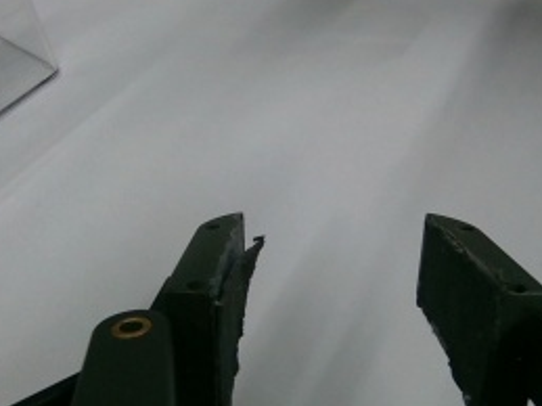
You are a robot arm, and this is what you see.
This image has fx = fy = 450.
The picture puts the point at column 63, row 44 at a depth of 25.3 cm.
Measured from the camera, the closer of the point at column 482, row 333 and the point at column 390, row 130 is the point at column 482, row 333.
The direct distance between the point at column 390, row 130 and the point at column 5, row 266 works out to 18.2 cm.
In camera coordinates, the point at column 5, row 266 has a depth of 17.8 cm.
